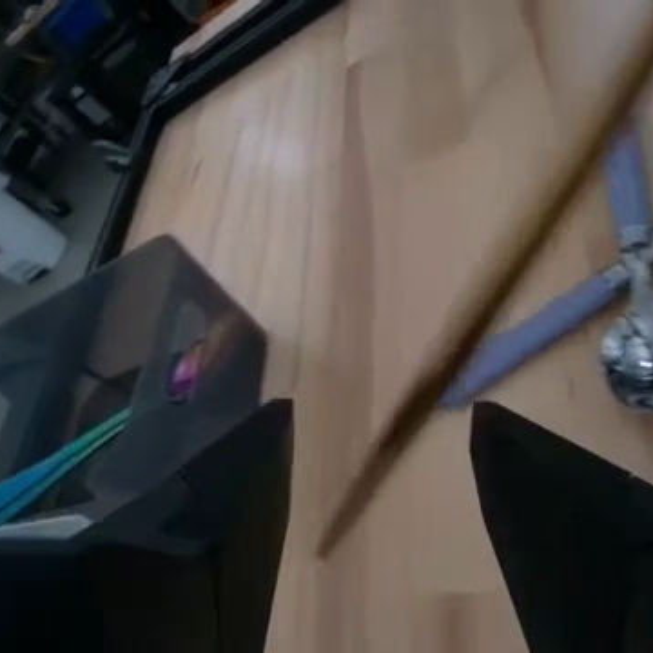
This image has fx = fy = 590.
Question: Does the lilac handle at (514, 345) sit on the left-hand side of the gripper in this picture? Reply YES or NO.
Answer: NO

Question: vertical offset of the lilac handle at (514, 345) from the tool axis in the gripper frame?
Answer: 3.5 centimetres down

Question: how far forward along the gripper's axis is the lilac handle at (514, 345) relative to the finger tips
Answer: around 13.5 centimetres

